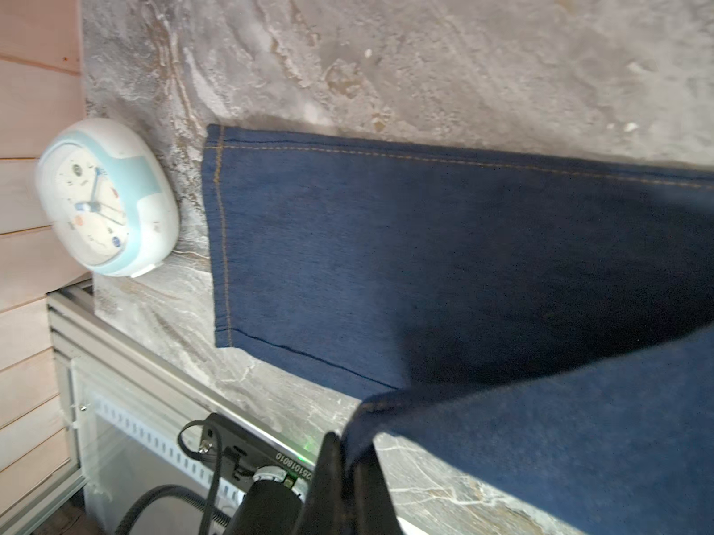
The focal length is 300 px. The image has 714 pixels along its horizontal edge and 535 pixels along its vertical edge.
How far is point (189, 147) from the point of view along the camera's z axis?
0.21 meters

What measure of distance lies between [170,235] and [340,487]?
20.7 centimetres

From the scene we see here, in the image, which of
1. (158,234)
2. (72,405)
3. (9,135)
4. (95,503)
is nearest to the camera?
(158,234)

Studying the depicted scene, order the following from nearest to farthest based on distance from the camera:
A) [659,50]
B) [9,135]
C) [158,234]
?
[659,50]
[158,234]
[9,135]

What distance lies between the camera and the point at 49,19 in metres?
0.24

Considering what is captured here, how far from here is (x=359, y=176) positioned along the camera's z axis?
0.18 meters

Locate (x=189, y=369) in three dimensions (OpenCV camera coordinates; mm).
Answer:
(-161, 92, 280)

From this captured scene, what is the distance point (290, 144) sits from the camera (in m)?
0.18

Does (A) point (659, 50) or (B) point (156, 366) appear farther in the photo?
(B) point (156, 366)

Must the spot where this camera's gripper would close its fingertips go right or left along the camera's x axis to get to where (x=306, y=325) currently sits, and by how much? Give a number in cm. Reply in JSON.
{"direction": "left", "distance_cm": 3.3}

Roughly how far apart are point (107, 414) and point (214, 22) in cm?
41.2

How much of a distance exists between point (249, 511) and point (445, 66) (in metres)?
0.31

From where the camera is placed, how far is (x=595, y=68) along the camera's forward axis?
5.38 inches

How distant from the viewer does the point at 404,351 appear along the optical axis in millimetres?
204

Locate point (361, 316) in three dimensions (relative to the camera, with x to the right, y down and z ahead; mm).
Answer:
(2, 32, 205)

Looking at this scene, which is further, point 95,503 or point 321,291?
point 95,503

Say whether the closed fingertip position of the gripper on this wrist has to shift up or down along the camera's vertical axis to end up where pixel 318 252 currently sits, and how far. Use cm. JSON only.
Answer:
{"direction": "up", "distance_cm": 6.3}

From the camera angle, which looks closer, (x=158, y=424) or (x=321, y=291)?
(x=321, y=291)

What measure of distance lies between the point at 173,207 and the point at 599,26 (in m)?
0.25

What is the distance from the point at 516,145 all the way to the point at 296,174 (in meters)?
0.12

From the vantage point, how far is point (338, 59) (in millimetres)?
164

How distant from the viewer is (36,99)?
9.77 inches

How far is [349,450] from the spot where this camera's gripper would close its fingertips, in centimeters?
1.1

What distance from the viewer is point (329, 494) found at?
67 millimetres

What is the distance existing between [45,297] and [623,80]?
1.646 ft

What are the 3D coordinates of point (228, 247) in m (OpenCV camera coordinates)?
(-0.095, -0.013, 0.217)

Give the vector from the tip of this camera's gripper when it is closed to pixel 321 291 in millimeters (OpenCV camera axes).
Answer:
(-20, -37, 116)
